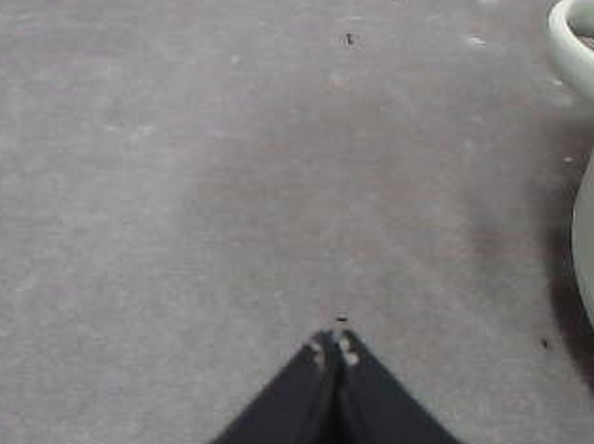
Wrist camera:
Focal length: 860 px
Can you tell how far pixel (540, 72) is from the camera, in m?
0.483 metres
Depth reading at pixel (193, 240), in m?
0.345 metres
what is distance of pixel (454, 320) to the camera
(in m)
0.314 metres
Could you tell me how far apart pixel (193, 240) and pixel (212, 59) really are, in m?
0.162 metres
Need depth of pixel (212, 59) from the camera. (in m)
0.474 metres
Camera distance of pixel (192, 170), in m?
0.385 metres
What distance separates pixel (53, 72) from the camera, in m?
0.451 metres
